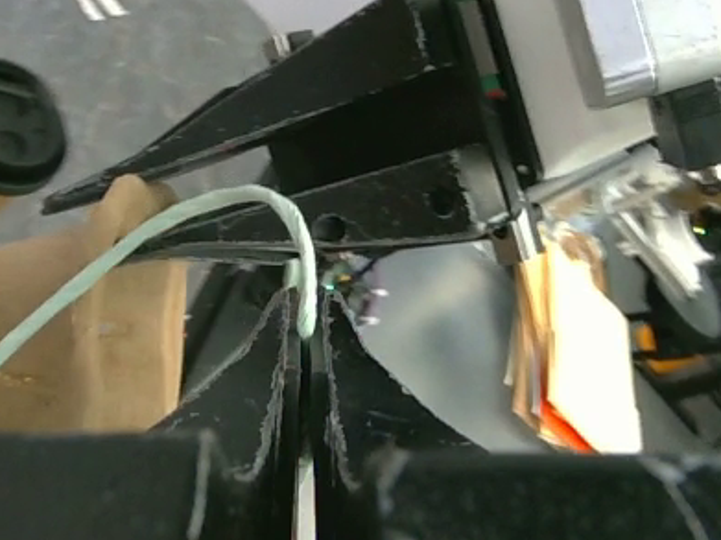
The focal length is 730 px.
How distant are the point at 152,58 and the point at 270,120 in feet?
1.769

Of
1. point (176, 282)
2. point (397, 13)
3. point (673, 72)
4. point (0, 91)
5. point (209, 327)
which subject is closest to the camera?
point (673, 72)

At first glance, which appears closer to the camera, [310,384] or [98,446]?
[98,446]

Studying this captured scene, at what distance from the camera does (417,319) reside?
32.36 inches

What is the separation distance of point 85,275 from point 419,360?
25.74 inches

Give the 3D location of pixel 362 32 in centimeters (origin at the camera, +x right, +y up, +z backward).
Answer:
(0.0, 5.8, -17.3)

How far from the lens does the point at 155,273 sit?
0.217 meters

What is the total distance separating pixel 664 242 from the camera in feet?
5.205

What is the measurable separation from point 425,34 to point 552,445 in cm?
80.1

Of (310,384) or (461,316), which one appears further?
(461,316)

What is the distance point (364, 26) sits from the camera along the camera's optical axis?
0.172 metres

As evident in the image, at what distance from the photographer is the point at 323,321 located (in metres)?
0.119

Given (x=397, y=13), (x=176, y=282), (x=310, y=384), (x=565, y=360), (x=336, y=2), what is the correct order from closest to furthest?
(x=310, y=384) → (x=397, y=13) → (x=176, y=282) → (x=336, y=2) → (x=565, y=360)

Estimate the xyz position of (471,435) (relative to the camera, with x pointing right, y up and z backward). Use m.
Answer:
(0.118, -0.178, -0.809)

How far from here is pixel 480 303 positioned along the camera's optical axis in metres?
0.944

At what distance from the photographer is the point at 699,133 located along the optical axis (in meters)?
0.142

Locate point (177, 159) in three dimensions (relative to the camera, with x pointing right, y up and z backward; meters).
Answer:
(-0.050, 0.030, -0.192)

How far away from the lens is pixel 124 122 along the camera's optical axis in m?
0.610

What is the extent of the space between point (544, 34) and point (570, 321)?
86.5 cm

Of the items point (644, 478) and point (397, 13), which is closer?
point (644, 478)

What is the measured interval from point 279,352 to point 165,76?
62.8 centimetres

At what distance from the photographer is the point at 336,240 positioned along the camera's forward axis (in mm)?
192

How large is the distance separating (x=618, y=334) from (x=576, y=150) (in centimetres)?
98.7
